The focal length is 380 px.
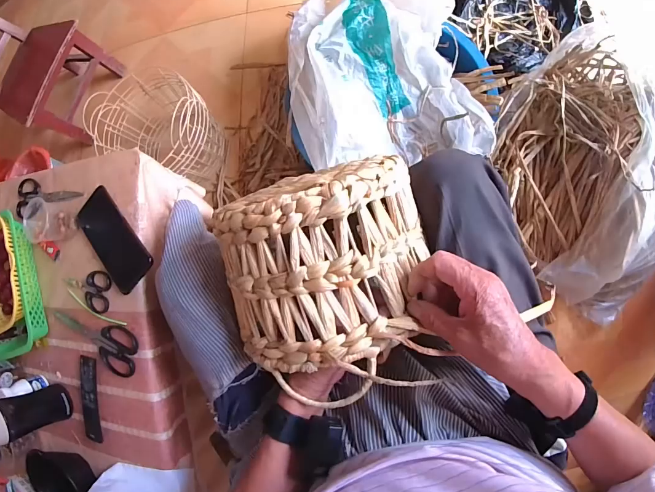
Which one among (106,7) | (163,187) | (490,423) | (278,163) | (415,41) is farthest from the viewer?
(106,7)

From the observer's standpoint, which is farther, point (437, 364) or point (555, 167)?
point (555, 167)

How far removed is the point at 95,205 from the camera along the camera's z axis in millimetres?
506

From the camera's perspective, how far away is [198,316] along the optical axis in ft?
1.397

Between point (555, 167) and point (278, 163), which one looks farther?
point (278, 163)

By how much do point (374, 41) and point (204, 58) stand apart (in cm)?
56.2

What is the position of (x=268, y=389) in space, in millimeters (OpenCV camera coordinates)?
(-70, 168, 417)

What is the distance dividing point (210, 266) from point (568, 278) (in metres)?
0.704

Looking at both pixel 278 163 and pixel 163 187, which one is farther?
pixel 278 163

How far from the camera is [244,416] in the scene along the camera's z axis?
418 millimetres

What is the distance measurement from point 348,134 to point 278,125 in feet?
1.058

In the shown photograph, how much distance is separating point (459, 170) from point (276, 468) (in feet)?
1.287

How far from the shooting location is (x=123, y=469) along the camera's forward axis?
48.6 cm

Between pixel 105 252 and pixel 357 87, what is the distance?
0.542 m

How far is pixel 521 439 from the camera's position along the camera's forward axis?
34.5cm

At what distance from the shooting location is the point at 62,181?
522mm

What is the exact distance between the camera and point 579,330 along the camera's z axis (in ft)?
2.586

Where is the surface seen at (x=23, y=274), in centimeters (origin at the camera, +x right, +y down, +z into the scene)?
(-50.9, 5.6, 47.9)

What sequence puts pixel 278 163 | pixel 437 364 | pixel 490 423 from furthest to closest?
pixel 278 163
pixel 437 364
pixel 490 423

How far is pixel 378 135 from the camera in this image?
712 millimetres

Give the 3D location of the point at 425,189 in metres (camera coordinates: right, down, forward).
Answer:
(0.110, -0.063, 0.411)

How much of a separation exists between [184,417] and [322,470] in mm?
324

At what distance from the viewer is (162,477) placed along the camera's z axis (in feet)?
1.561
